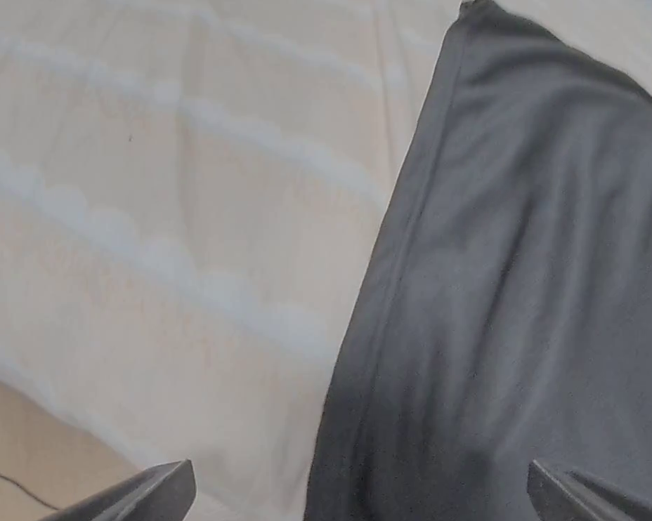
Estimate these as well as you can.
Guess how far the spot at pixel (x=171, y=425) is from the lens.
Approx. 12.0 cm
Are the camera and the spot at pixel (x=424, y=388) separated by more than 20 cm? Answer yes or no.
No
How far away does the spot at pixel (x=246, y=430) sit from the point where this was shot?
Approx. 11.9 cm
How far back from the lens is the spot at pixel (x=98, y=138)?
Approx. 15.8 cm
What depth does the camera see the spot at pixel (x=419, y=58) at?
Approx. 22.1 cm
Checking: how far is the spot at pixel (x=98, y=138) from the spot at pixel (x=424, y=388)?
Approx. 18.5 cm
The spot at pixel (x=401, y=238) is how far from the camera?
Approx. 15.5 cm
